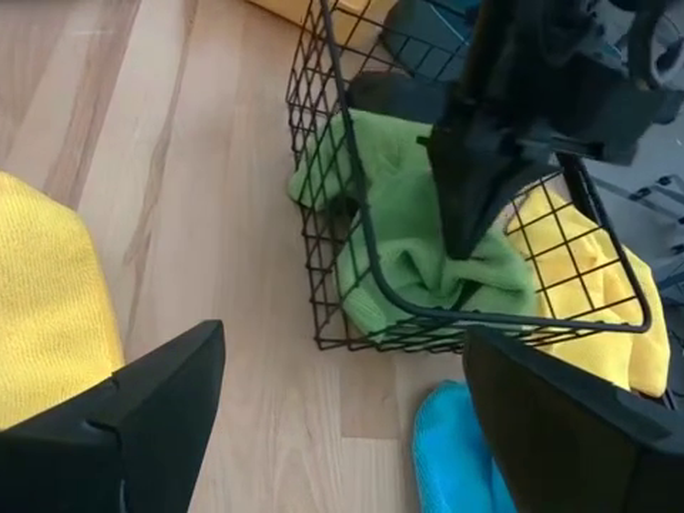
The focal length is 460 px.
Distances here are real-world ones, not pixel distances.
- direct distance pixel [681, 358]–pixel [175, 197]: 258.6cm
- distance camera to pixel [681, 358]: 222.7cm
- farther object (pixel [43, 462] | pixel [577, 195]): pixel [577, 195]
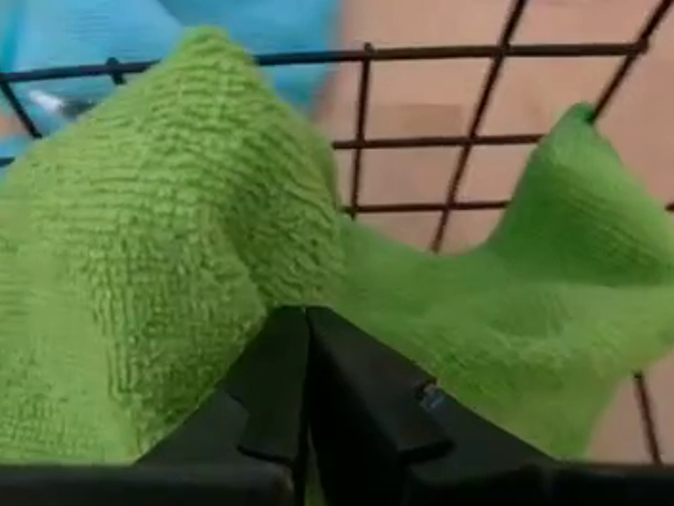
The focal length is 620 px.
- direct distance pixel [419, 39]–pixel [315, 254]: 14.4cm
- distance camera to pixel [210, 180]: 9.8cm
- farther object (pixel [163, 128] | pixel [541, 111]): pixel [541, 111]
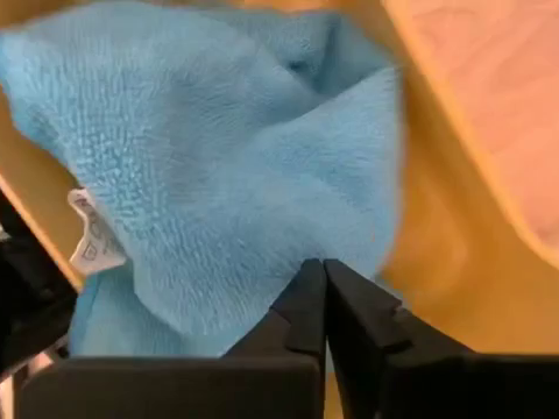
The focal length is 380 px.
- direct distance pixel [420, 212]–pixel [155, 198]: 12.7cm
- distance camera to pixel [519, 326]: 14.3cm
- farther object (pixel [171, 256] | pixel [483, 101]): pixel [483, 101]
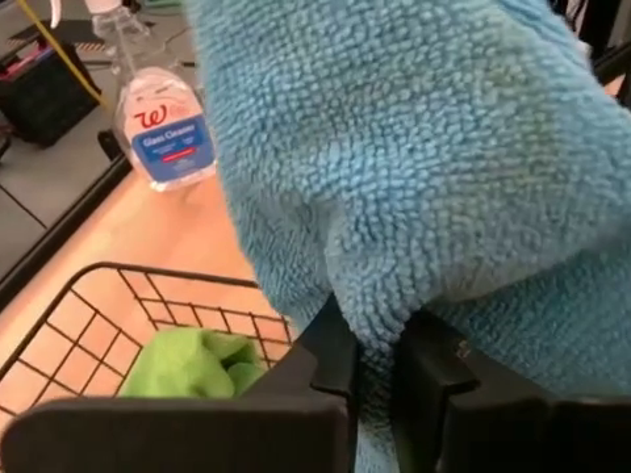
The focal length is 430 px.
- direct distance pixel [397, 167]–pixel [128, 57]: 47.6cm
- distance camera to pixel [397, 167]: 8.1cm
- farther object (pixel [258, 185] | pixel [128, 57]): pixel [128, 57]
